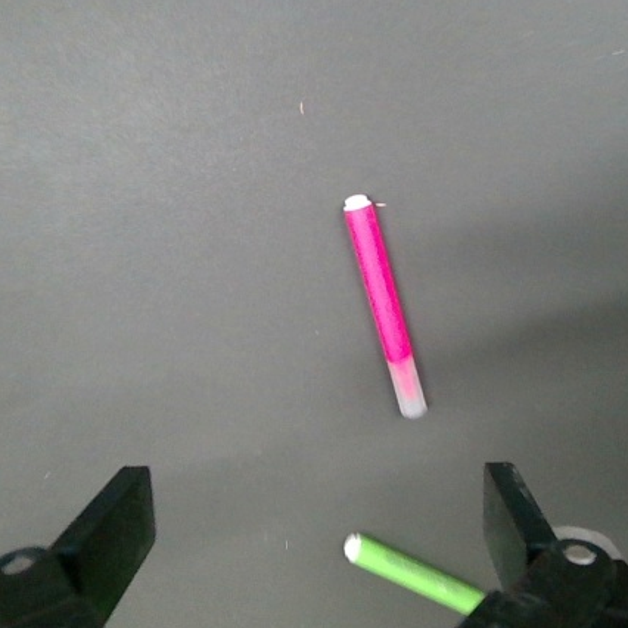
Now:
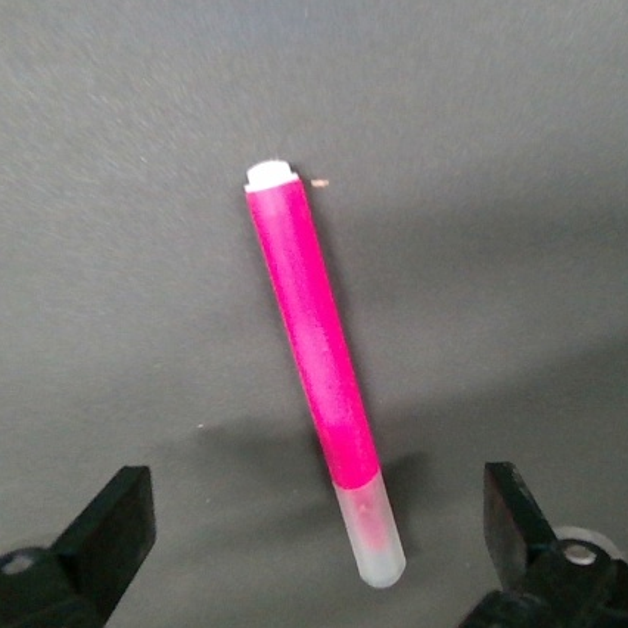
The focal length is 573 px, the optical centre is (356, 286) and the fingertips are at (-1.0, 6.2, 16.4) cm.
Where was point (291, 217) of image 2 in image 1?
[371, 227]
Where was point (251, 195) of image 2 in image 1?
[347, 212]
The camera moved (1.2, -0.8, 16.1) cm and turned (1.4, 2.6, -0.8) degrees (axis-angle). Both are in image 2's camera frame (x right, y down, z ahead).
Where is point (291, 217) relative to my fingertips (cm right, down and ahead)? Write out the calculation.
In image 1: (371, 227)
Lens distortion: small
With the camera's turn undone = (371, 227) rotated by (-1.4, -2.6, 0.8) degrees = (346, 241)
Shift in x = 346 - 291 = 55 px
Pixels from centre = 346 - 356 = -10 px
Depth = (focal length * move right - pixels from centre * move ahead) / shift = (573 * 1.2 - (-10) * 16.1) / 55 = (687.6 - (-161)) / 55 = 848.6 / 55 = 15.4 cm
Right of the camera = (x - centre x) * depth / focal length = (291 - 356) * 15.4 / 573 = -1.7 cm
Down from the camera = (y - centre y) * depth / focal length = (217 - 286) * 15.4 / 573 = -1.9 cm
From the fingertips = (right, down, depth) - fingertips = (-1.7, -1.9, 15.4) - (-1.0, 6.2, 16.4) = (-0.7, -8.1, -1.0) cm
Is that point where the fingertips would close? no
